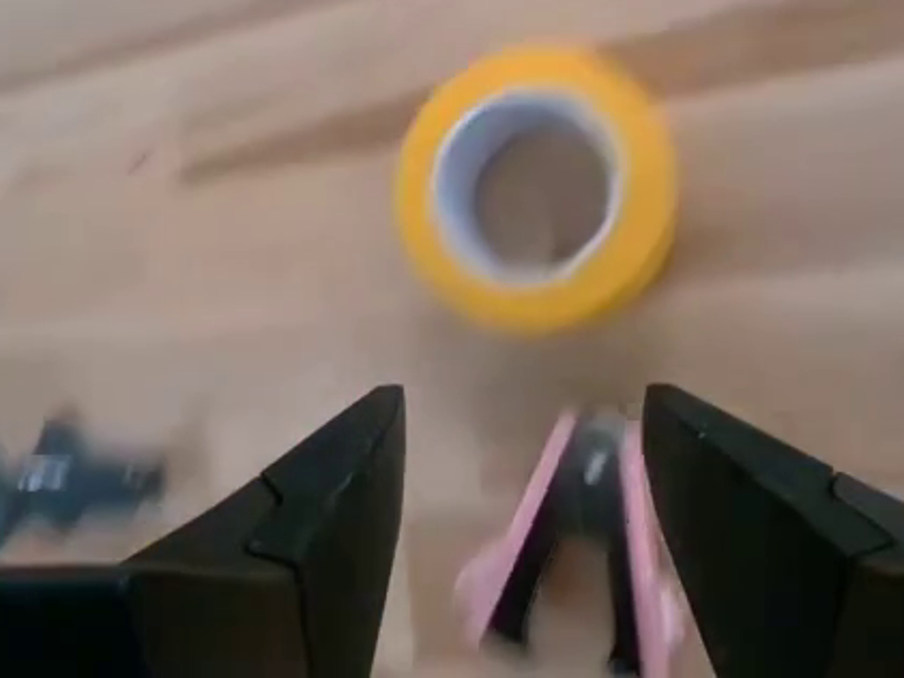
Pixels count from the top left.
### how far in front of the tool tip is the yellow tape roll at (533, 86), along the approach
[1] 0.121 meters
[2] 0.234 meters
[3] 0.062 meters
[3] 0.062 meters

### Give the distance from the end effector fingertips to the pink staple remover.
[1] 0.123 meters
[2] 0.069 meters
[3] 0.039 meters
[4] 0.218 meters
[2] 0.069 meters

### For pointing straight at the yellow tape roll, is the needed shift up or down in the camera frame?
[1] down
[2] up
[2] up

